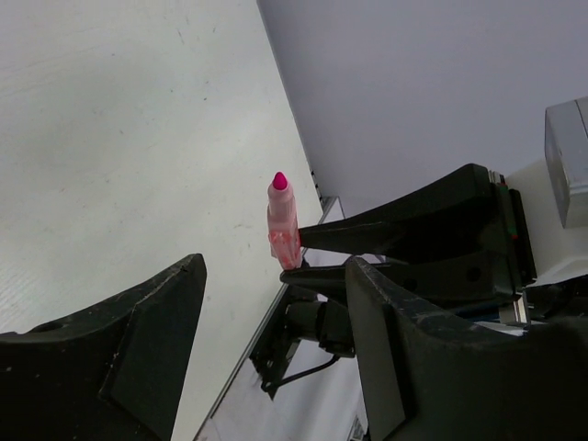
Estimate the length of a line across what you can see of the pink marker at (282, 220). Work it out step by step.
Real span ≈ 1.3 cm
Edge pixels: (267, 222), (296, 219)
Span in pixels = √((296 − 267)² + (222 − 219)²) = 29 px
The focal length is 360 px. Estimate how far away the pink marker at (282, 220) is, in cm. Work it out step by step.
Depth = focal length × real span ÷ span in pixels = 360 × 1.3 ÷ 29 = 16.1 cm
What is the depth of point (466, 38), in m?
0.50
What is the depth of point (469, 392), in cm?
5.4
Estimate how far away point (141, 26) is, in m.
0.35
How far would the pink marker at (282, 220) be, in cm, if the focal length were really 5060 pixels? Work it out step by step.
Depth = focal length × real span ÷ span in pixels = 5060 × 1.3 ÷ 29 = 226.8 cm
